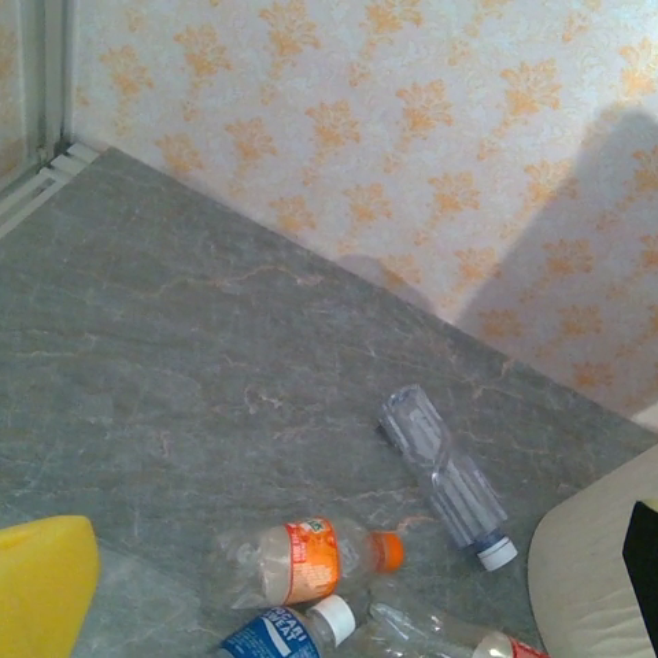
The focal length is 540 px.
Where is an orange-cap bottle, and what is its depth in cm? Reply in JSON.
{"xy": [314, 558], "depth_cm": 39.1}
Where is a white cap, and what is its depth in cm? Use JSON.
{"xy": [501, 554], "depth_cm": 47.3}
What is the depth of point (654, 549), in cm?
8.3
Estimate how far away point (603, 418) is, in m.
0.705
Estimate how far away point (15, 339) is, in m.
0.448
